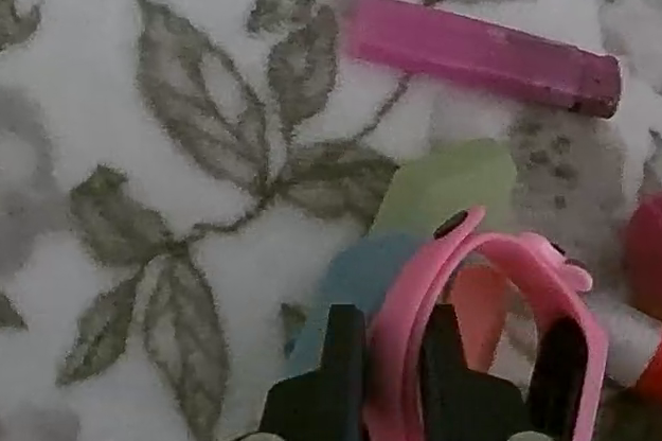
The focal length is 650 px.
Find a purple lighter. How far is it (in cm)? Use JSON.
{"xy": [482, 55], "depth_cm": 17.5}
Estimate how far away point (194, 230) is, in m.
0.15
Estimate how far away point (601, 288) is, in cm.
17.0
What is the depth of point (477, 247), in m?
0.13
